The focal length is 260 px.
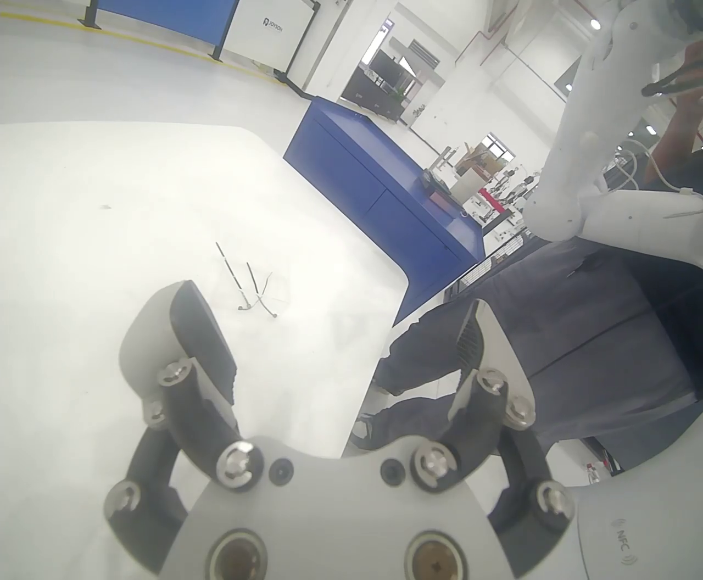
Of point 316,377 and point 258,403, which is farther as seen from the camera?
point 316,377

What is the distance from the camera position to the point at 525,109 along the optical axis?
4.696m

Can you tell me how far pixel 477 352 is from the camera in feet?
0.322

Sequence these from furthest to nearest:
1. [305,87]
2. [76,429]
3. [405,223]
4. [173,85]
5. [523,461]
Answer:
[305,87] > [173,85] > [405,223] > [76,429] > [523,461]

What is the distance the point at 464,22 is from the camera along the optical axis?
14.663 feet

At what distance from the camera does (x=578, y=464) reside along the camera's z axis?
2039 millimetres

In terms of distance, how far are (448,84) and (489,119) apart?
3.528 feet

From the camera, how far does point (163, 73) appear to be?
6.852 ft

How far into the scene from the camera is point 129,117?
1515 mm

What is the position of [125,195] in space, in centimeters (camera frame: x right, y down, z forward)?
(-29.1, -12.7, 33.9)

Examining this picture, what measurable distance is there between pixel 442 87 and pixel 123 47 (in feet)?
17.542

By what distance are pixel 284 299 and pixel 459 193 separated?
82.4cm

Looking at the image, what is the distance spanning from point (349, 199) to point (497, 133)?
5961 millimetres

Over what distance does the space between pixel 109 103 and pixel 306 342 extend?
2155 millimetres

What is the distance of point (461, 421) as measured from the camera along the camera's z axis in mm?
74

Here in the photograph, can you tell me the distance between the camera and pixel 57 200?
0.919 feet

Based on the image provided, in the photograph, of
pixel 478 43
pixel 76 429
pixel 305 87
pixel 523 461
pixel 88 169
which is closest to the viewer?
pixel 523 461

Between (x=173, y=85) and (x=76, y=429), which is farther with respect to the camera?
(x=173, y=85)

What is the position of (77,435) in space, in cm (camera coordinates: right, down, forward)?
(-20.3, 11.1, 18.5)

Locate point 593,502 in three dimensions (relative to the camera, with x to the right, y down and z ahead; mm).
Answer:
(252, 212, 232)

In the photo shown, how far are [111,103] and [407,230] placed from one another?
6.707 feet

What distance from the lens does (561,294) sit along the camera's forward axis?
0.566 meters
